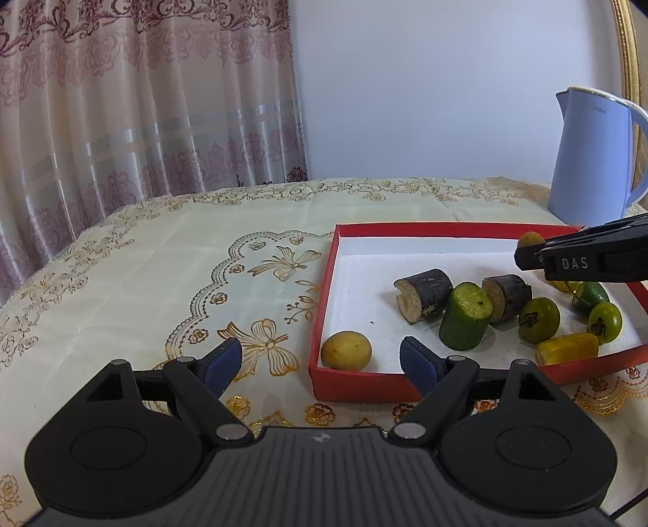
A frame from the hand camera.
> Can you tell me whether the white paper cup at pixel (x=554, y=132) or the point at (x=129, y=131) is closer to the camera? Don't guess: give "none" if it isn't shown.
none
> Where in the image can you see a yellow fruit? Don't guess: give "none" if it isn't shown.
(x=346, y=350)
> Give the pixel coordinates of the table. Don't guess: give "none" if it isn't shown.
(x=161, y=259)
